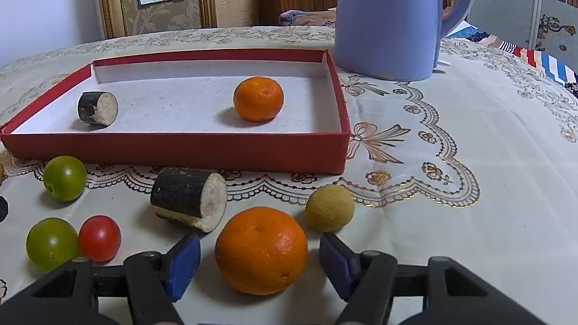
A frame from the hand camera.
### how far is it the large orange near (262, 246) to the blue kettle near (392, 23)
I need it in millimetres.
340mm

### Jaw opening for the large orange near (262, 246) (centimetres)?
4.3cm

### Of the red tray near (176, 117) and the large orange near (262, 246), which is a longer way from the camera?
The red tray

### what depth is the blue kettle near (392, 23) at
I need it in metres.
0.346m

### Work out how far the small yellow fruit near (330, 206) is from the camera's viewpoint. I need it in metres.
0.170m

